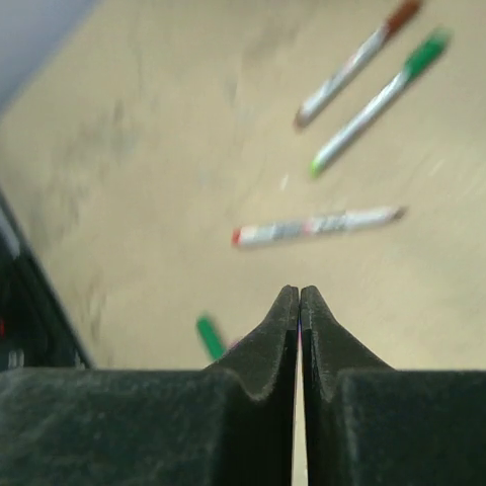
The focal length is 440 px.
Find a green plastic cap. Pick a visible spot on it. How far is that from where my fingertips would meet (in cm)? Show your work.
Where the fingertips would meet: at (299, 295), depth ≈ 15.0 cm
Green plastic cap: at (425, 55), depth ≈ 33.4 cm
Forward = object depth − fingertip depth = 33.4 − 15.0 = 18.4 cm
Right of the fingertips ≈ 9.5 cm
Down from the fingertips ≈ -16.5 cm
Distance = √(forward² + right² + down²) = √(18.4² + 9.5² + (-16.5)²) = 26.5 cm
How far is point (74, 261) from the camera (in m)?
0.423
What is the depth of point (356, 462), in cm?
3.1
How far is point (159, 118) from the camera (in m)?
0.439
